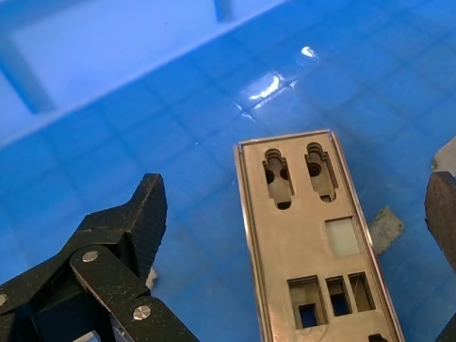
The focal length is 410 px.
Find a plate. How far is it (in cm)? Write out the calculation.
Position in the image: (308, 238)
Endpoints: (251, 258), (370, 240)
Size in pixels = sqrt((370 - 251)^2 + (258 - 240)^2) = 120 px
Actual size ≈ 4.6 cm
Distance from the camera = focal length * actual size / size in pixels = 410 * 4.6 / 120 = 15.7 cm
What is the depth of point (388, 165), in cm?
19.8
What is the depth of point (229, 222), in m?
0.18
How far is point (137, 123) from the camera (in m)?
0.22
